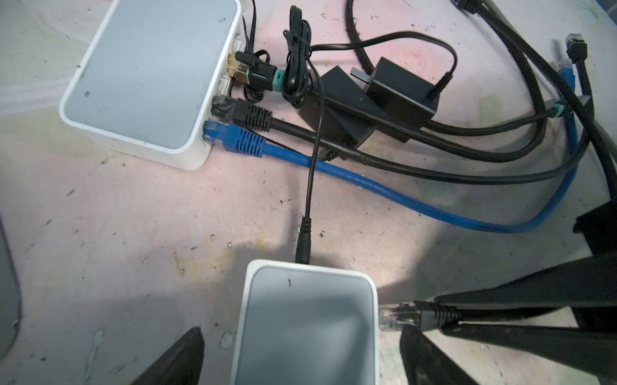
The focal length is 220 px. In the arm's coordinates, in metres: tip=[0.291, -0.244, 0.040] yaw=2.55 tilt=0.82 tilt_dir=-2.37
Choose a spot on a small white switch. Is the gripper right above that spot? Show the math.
Small white switch: at (307, 327)
Going straight down, the gripper lands at: (294, 332)
Offset right in the image ≈ 0.007 m
Offset up in the image ≈ 0.002 m
Image right, in the arm's axes = (cos(yaw), sin(yaw)) = (cos(2.55), sin(2.55)) = (-0.830, 0.558)
Image up, in the arm's axes = (-sin(yaw), cos(yaw)) = (-0.558, -0.830)
Move = offset right × image right + offset up × image up = 0.007 × (-0.830, 0.558) + 0.002 × (-0.558, -0.830) = (-0.007, 0.002) m
New position = tip + move = (0.291, -0.244) + (-0.007, 0.002) = (0.284, -0.242) m
Distance to move = √((-0.007)² + 0.002²) = 0.007 m
Lined up (within 0.02 m)? 0.007 < 0.02, so yes
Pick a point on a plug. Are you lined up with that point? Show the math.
Plug: at (397, 314)
Going straight down, the gripper lands at: (294, 332)
Offset right in the image ≈ 0.058 m
Offset up in the image ≈ 0.005 m
Image right, in the arm's axes = (cos(yaw), sin(yaw)) = (cos(2.55), sin(2.55)) = (-0.830, 0.558)
Image up, in the arm's axes = (-sin(yaw), cos(yaw)) = (-0.558, -0.830)
Move = offset right × image right + offset up × image up = 0.058 × (-0.830, 0.558) + 0.005 × (-0.558, -0.830) = (-0.051, 0.028) m
New position = tip + move = (0.291, -0.244) + (-0.051, 0.028) = (0.240, -0.216) m
Distance to move = √((-0.051)² + 0.028²) = 0.058 m
Lined up (within 0.02 m)? 0.058 ≥ 0.02, so no
